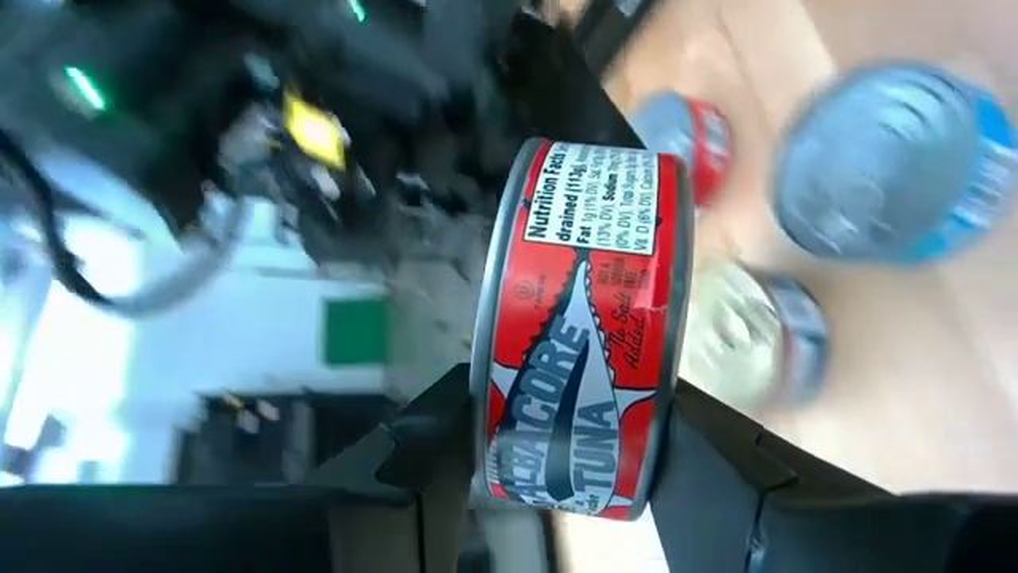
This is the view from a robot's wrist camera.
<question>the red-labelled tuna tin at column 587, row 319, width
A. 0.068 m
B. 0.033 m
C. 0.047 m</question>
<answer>B.</answer>
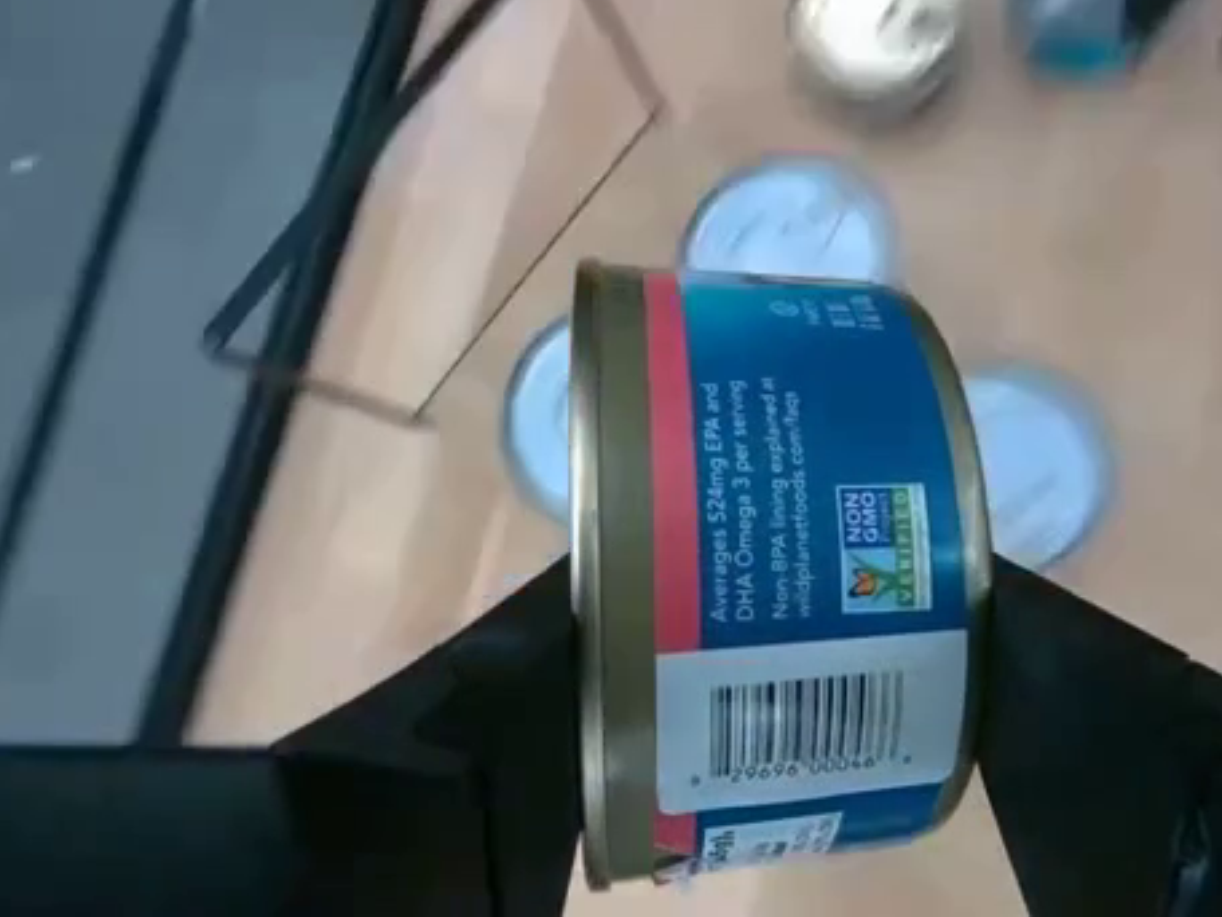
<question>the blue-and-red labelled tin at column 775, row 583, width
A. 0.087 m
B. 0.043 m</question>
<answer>B.</answer>
